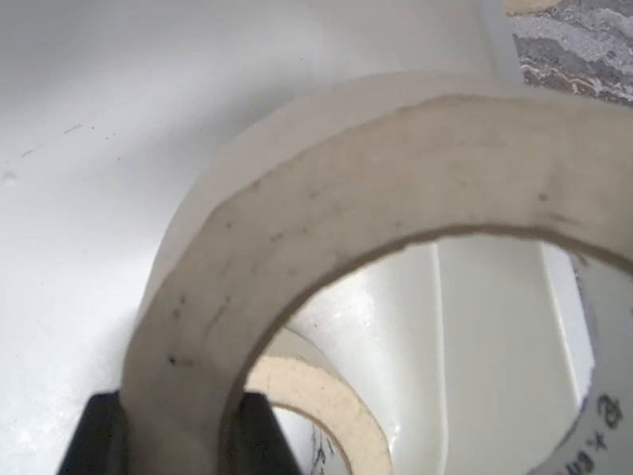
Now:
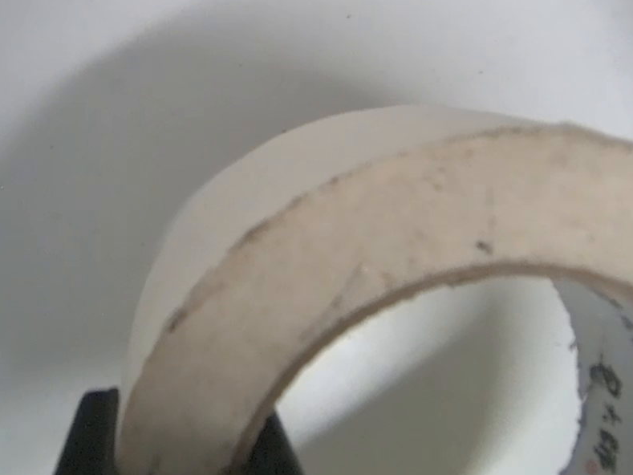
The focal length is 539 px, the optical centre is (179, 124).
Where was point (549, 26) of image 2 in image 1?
hidden
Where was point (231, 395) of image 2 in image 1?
moved
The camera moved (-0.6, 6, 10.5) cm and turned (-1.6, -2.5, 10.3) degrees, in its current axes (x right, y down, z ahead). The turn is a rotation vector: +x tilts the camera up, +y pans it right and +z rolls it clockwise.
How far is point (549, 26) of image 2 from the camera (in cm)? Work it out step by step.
In image 1: hidden, so can't triangulate
Estimated depth ≈ 12.8 cm
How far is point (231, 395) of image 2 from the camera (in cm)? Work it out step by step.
In image 1: it moved, so can't triangulate
Estimated depth ≈ 6.4 cm
